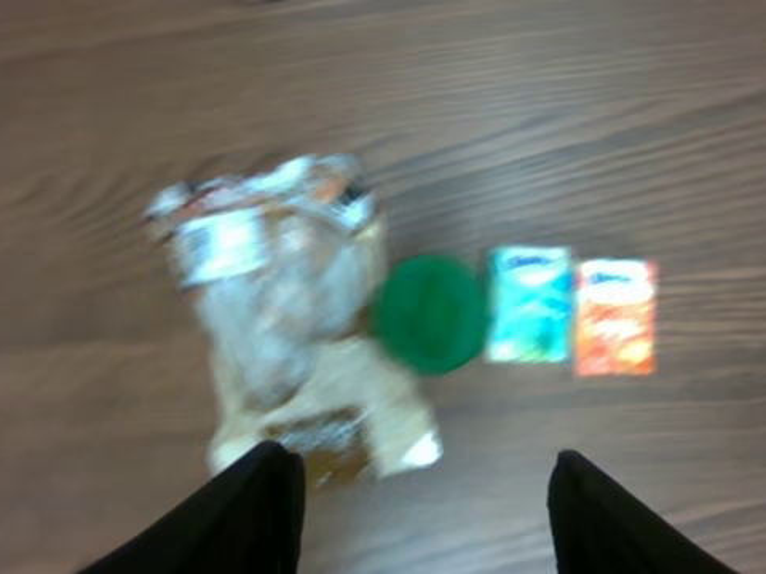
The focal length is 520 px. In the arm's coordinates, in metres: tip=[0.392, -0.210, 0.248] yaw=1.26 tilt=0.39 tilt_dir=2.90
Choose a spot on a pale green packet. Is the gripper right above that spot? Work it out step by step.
Pale green packet: pixel (530, 270)
Spot straight below the gripper: (427, 330)
Error right in the image ≈ 0.065 m
Error up in the image ≈ 0.031 m
Image right, in the arm's axes = (cos(yaw), sin(yaw)) = (cos(1.26), sin(1.26)) = (0.306, 0.952)
Image up, in the arm's axes = (-sin(yaw), cos(yaw)) = (-0.952, 0.306)
Move = error right × image right + error up × image up = 0.065 × (0.306, 0.952) + 0.031 × (-0.952, 0.306) = (-0.010, 0.071) m
Target = tip + move = (0.392, -0.210) + (-0.010, 0.071) = (0.382, -0.139) m
Distance to move = √((-0.010)² + 0.071²) = 0.072 m
Lined up (within 0.02 m)? 0.072 ≥ 0.02, so no
